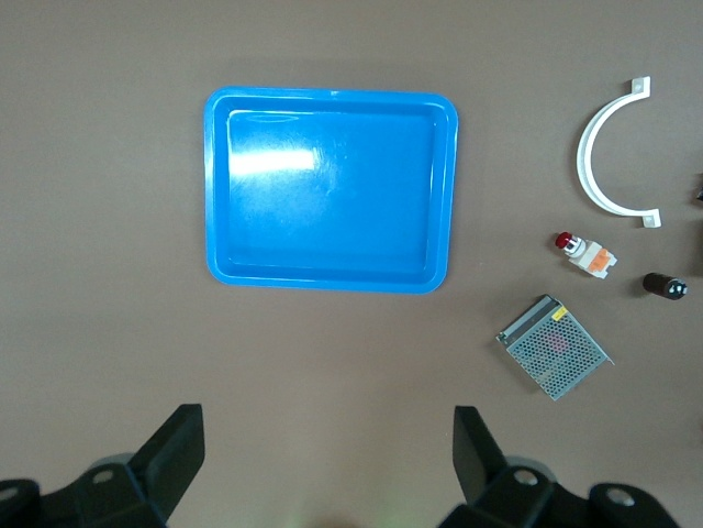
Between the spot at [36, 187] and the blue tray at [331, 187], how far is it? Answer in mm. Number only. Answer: 424
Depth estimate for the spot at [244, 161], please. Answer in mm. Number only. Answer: 594
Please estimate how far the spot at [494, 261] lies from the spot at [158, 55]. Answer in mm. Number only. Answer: 546
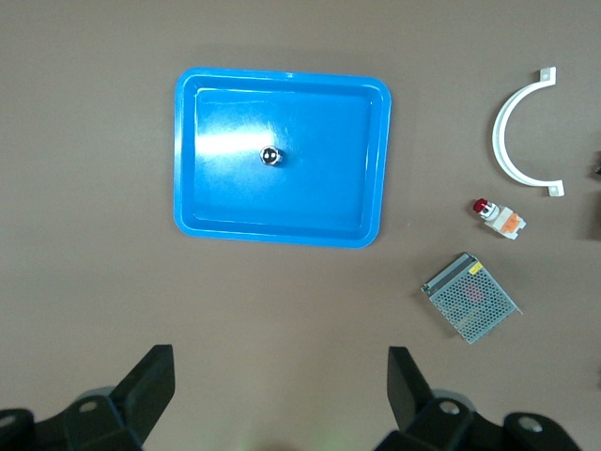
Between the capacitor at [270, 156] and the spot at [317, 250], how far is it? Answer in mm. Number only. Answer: 178
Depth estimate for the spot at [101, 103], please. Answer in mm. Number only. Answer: 595
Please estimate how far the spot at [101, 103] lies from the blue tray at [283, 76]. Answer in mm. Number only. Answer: 305
